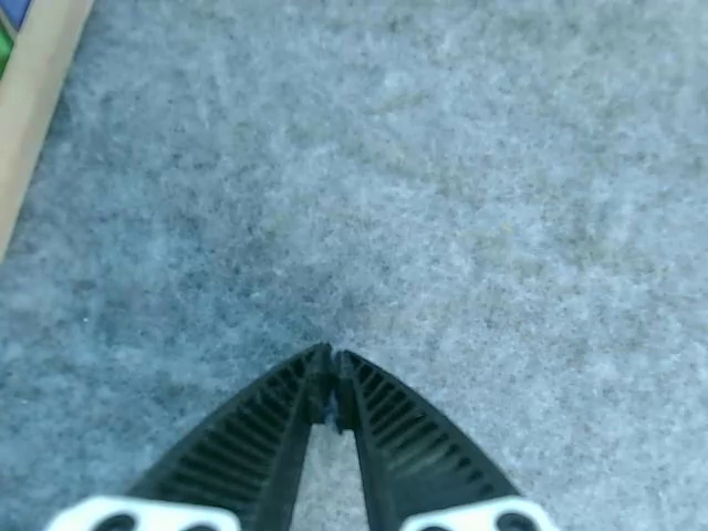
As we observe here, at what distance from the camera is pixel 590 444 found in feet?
0.445

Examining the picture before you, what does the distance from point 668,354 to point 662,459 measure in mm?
29

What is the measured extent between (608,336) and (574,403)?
0.021m

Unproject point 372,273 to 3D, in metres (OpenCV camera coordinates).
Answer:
(0.001, 0.002, 0.136)

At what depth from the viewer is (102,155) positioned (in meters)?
0.134

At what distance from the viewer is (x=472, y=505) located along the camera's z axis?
7.7cm

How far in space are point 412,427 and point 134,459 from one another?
75 mm

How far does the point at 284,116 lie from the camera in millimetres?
138

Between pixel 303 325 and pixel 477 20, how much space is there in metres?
0.102

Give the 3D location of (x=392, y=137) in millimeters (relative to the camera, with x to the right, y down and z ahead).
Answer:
(7, -36, 140)

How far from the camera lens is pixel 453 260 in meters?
0.138

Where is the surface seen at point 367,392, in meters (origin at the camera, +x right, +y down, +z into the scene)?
(0.000, 0.028, 0.109)

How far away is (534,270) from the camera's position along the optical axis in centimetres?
14.0

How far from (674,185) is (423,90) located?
78mm

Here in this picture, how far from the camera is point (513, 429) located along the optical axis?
134mm

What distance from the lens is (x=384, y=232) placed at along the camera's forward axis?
0.137 metres

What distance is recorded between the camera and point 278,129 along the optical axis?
0.138m

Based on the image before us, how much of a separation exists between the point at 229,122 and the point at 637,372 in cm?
13.2
